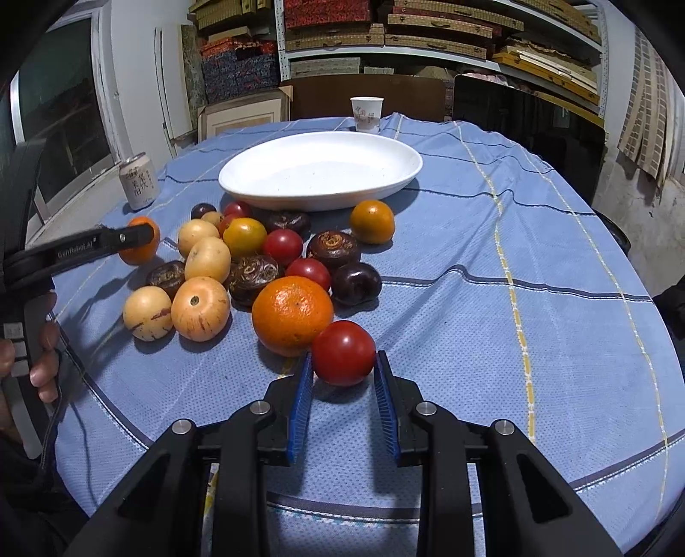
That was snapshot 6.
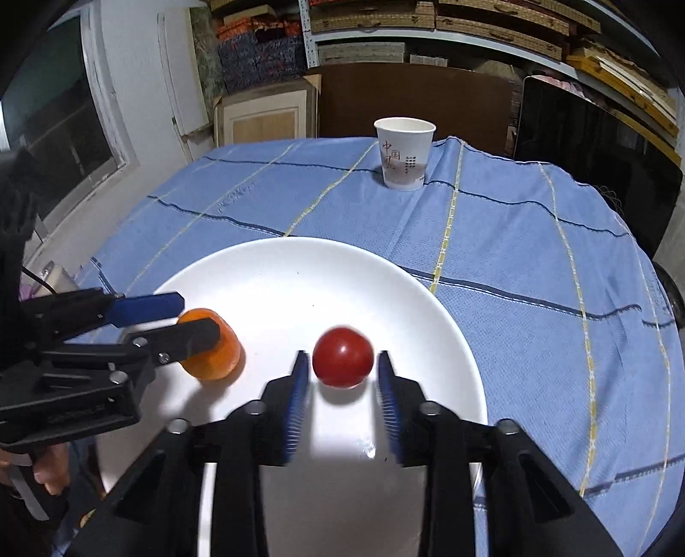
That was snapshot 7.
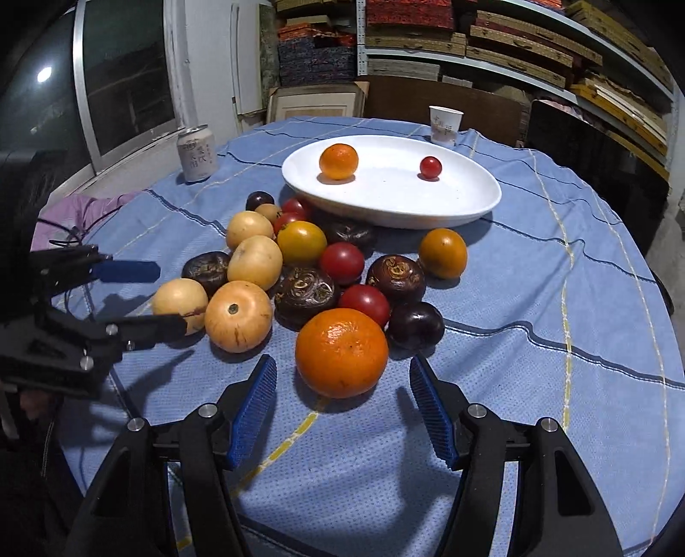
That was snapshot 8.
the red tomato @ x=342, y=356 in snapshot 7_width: 2.9 cm
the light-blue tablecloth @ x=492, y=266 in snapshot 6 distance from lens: 20.1 cm
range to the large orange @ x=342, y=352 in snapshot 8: 11.5 cm
